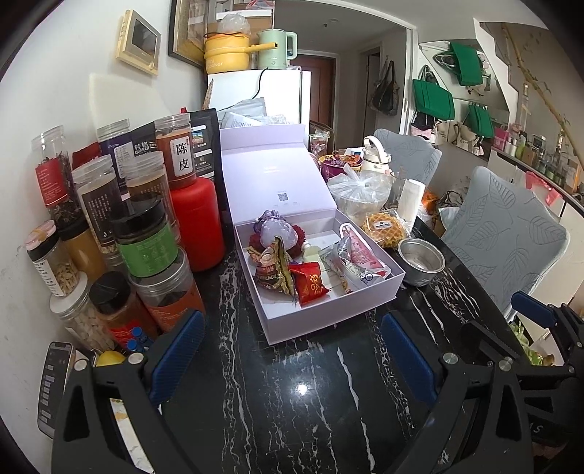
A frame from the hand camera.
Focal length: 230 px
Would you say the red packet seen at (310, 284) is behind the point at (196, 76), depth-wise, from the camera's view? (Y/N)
N
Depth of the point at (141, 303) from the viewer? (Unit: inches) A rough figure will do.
about 9in
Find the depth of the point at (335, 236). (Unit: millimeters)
about 481mm
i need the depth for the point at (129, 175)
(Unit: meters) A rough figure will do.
about 0.21m
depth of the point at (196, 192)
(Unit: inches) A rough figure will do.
about 13in
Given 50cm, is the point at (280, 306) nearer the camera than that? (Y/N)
Y
